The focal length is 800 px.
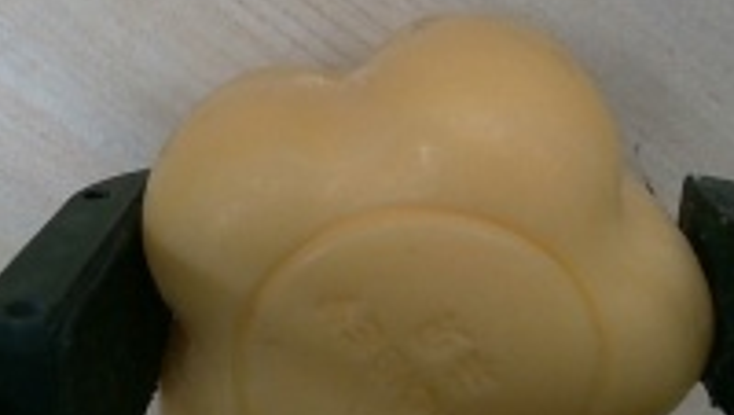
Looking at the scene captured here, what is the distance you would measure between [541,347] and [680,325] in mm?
17

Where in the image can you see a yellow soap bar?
(420, 295)

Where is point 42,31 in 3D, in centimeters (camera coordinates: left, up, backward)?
(4.9, 2.7, -11.8)

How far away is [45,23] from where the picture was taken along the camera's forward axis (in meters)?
0.118

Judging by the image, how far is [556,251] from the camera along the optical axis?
2.91 inches

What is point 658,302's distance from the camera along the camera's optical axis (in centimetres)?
8.0

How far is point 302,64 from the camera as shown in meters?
0.120

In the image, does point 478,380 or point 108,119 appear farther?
point 108,119

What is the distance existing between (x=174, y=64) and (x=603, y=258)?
0.072 meters

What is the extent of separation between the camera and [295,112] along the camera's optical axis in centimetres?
7.7

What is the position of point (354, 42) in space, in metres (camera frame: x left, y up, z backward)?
(0.002, 0.025, -0.120)

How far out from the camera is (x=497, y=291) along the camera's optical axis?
0.241ft

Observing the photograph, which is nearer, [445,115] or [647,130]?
[445,115]

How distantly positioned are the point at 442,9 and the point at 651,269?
5.5 cm

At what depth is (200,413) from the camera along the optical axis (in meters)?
0.085

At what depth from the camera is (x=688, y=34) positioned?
0.120 meters
